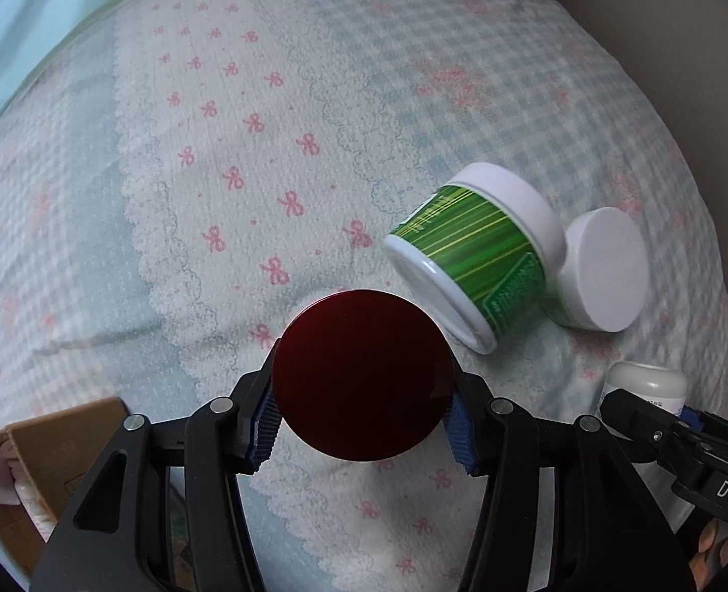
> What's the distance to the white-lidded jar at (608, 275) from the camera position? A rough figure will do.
12cm.
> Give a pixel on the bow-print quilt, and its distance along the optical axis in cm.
(242, 171), 15cm
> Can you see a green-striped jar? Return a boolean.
True
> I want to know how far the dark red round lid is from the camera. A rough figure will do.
9cm.
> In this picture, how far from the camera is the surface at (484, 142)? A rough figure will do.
16cm.
